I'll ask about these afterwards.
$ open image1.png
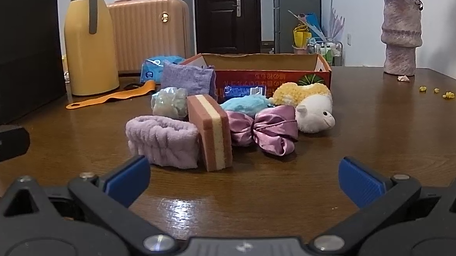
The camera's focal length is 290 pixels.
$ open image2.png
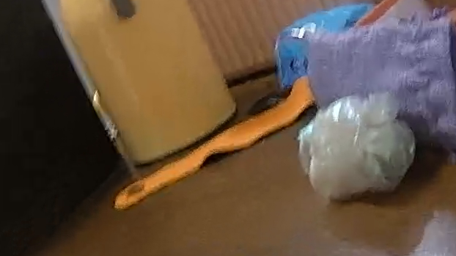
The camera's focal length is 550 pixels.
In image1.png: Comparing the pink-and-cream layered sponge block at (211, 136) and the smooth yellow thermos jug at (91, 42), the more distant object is the smooth yellow thermos jug.
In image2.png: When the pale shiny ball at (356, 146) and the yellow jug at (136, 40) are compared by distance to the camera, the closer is the pale shiny ball.
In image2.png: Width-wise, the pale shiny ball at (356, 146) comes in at 7.1 centimetres.
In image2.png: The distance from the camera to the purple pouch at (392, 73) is 33.0 centimetres.
